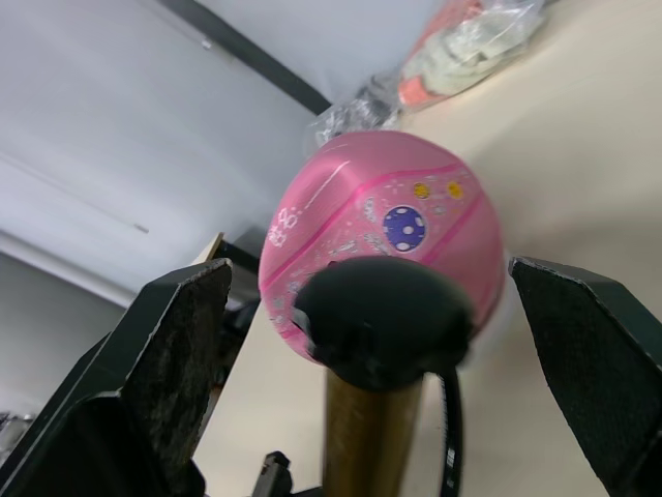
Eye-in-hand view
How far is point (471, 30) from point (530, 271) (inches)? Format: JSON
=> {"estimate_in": 17.1}
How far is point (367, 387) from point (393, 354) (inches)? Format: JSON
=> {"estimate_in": 0.4}
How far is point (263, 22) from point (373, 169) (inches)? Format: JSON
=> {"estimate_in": 32.1}
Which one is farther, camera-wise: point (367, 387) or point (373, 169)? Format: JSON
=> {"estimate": "point (373, 169)"}
